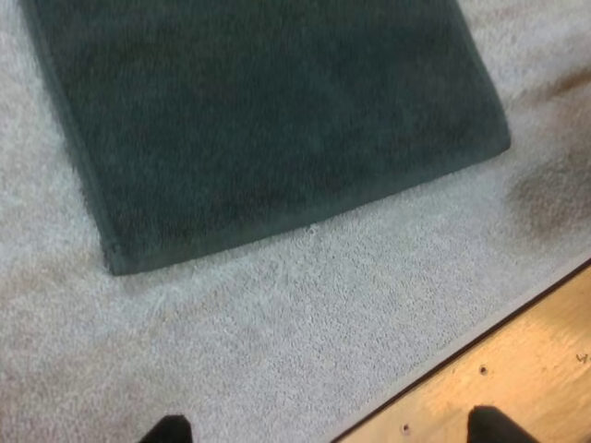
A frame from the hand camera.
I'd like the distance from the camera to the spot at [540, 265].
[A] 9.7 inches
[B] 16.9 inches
[B]
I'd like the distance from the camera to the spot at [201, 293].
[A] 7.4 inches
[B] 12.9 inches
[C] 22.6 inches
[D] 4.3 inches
[B]
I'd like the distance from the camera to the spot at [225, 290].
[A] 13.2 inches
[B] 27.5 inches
[A]
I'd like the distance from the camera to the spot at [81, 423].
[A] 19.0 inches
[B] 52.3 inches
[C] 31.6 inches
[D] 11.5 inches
[D]
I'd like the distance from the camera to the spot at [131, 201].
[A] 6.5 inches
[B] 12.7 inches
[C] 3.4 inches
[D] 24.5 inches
[B]
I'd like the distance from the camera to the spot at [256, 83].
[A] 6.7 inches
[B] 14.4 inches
[B]
